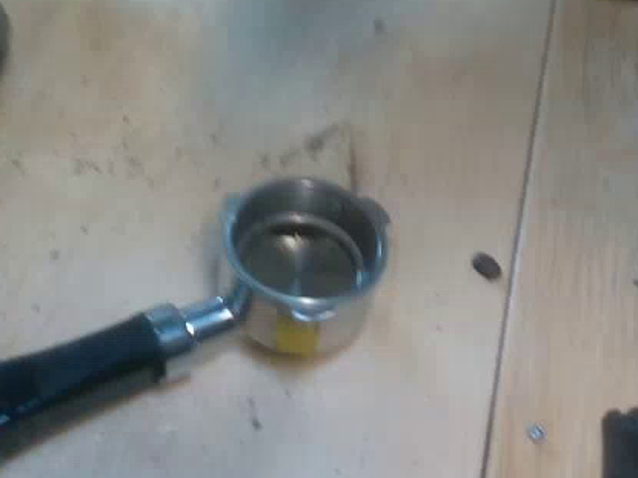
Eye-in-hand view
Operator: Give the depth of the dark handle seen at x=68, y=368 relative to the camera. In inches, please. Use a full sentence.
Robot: The camera is separated from the dark handle seen at x=68, y=368 by 11.9 in.
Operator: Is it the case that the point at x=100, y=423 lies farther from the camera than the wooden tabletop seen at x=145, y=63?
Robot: No.
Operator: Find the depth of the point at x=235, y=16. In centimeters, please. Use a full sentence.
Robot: The point at x=235, y=16 has a depth from the camera of 44.1 cm.
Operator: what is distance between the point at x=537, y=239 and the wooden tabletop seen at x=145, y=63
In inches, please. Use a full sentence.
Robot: The wooden tabletop seen at x=145, y=63 lies at a distance from the point at x=537, y=239 of about 7.4 in.
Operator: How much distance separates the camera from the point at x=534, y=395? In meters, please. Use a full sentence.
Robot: From the viewpoint of this photo, the point at x=534, y=395 is 0.343 m away.
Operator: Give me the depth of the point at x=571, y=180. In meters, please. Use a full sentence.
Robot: The point at x=571, y=180 appears at a camera distance of 0.402 m.
